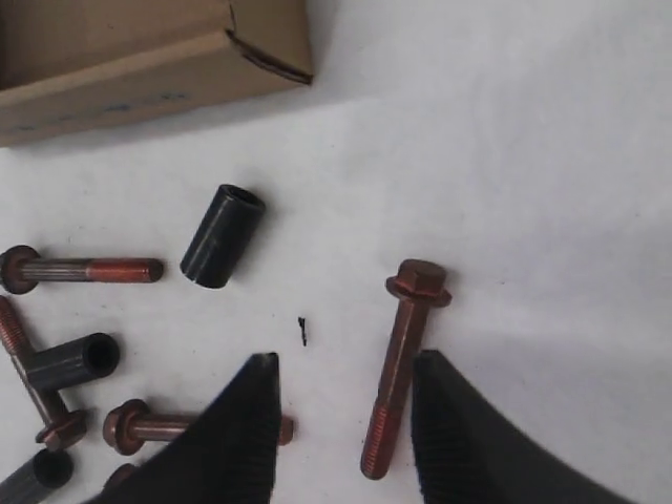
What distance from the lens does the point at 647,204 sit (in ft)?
0.507

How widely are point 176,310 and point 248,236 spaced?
0.055m

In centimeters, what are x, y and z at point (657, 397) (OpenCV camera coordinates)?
(9.7, 5.1, 15.7)

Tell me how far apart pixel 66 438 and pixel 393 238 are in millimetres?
157

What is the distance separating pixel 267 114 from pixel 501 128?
0.085 meters

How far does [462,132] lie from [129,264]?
0.444ft

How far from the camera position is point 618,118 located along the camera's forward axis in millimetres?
155

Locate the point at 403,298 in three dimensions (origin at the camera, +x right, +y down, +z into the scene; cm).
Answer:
(2.0, 2.2, 16.2)

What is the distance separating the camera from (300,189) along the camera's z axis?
19.1 centimetres

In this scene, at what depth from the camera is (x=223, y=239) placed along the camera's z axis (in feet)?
0.592

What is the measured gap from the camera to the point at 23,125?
0.627ft

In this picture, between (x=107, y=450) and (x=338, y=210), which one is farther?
(x=107, y=450)

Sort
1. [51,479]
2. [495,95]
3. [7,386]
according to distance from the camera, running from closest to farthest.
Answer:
1. [495,95]
2. [51,479]
3. [7,386]

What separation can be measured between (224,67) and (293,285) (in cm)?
8.3

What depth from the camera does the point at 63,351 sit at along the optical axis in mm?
209

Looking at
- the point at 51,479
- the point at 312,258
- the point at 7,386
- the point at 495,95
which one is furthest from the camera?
the point at 7,386

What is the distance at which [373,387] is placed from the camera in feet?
0.615

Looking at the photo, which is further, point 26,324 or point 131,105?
point 26,324

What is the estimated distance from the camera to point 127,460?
0.226 meters

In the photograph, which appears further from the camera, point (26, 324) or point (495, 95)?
point (26, 324)

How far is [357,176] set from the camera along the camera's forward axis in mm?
183

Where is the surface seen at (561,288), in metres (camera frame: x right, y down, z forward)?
(0.070, 0.019, 0.164)
